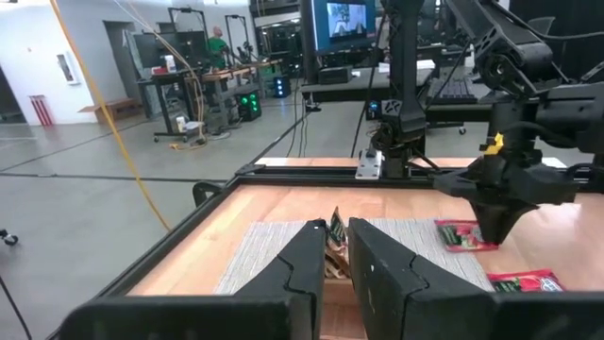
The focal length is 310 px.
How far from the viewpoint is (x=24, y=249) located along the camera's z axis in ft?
7.503

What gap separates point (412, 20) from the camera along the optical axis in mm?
527

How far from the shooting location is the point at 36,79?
5.920 meters

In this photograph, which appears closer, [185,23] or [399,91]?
[399,91]

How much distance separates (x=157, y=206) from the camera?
270.6 centimetres

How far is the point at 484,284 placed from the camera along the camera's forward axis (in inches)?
14.94

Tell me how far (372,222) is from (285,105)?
5447 mm

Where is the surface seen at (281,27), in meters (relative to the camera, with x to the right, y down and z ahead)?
(-0.378, -2.399, 5.032)

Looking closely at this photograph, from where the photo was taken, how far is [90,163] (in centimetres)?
413.0

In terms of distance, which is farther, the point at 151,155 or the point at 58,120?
the point at 58,120

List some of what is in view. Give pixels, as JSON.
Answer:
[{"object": "orange sachet", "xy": [337, 247]}, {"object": "grey mat", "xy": [275, 247]}]

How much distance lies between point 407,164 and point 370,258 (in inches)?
23.89

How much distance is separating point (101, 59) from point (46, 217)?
3.898m

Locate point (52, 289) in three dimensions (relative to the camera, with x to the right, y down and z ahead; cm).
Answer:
(-152.0, 70.1, 182.3)

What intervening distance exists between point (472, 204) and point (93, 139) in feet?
20.784

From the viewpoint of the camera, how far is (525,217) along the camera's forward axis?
501 millimetres

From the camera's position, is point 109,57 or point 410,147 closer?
point 410,147

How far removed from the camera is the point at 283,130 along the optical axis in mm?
4519
